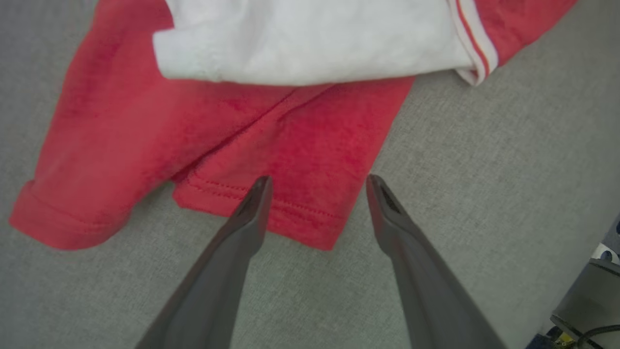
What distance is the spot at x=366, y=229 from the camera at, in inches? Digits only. 5.1
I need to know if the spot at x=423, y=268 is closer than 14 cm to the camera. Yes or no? Yes
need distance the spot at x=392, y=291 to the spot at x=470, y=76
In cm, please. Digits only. 12.6
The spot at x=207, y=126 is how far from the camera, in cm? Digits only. 10.9
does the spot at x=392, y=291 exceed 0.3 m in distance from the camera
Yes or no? No
